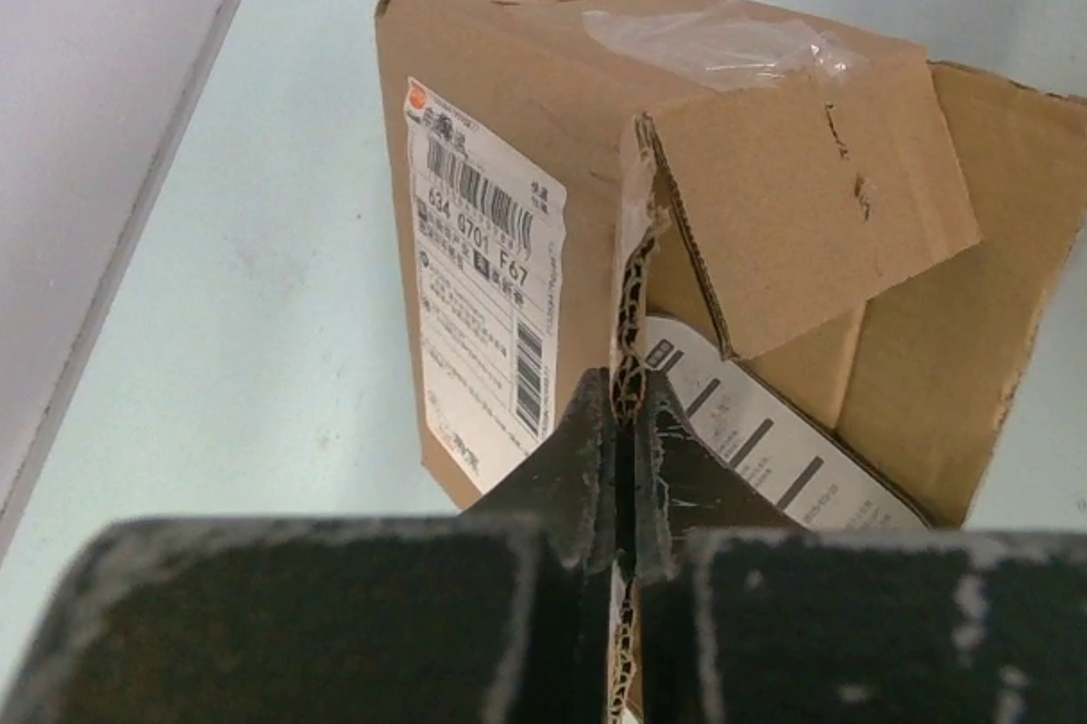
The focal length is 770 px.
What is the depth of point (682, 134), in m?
0.138
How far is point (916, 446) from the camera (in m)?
0.225
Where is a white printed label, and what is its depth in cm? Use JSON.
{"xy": [490, 227], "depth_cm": 17.3}
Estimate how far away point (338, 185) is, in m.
0.459
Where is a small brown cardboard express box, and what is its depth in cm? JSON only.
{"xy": [683, 152], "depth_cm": 13.8}
